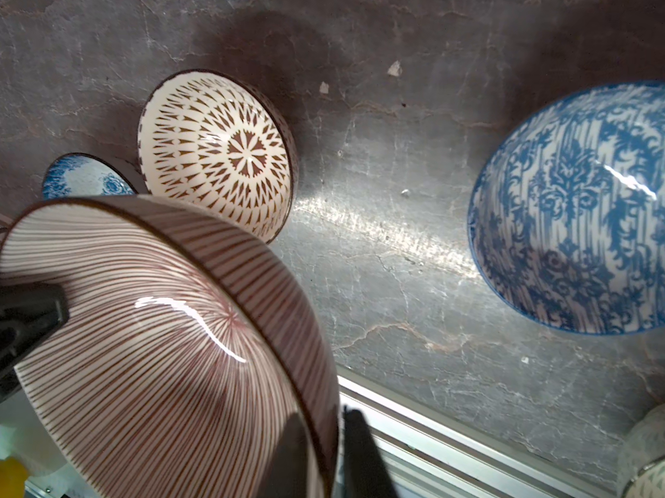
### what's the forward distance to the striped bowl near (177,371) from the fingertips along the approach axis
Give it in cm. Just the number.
4.4

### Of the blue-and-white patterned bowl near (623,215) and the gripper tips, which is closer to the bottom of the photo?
the gripper tips

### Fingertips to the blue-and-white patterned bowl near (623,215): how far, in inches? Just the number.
8.3

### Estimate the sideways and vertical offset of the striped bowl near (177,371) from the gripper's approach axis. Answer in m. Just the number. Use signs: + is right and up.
(-0.059, -0.027)

